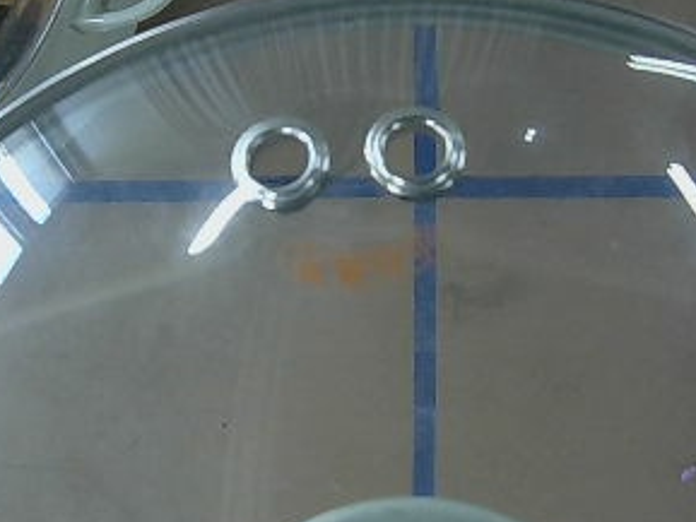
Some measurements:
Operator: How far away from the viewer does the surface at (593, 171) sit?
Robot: Approx. 470 millimetres.
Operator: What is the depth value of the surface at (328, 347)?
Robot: Approx. 488 millimetres.
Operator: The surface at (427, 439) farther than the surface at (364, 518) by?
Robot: Approx. 330 millimetres.
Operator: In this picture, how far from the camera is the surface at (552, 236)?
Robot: Approx. 477 millimetres.
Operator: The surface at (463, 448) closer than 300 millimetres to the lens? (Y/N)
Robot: N.
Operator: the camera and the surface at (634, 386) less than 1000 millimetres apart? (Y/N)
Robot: Y.
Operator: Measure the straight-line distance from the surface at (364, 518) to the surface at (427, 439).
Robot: Approx. 334 millimetres.
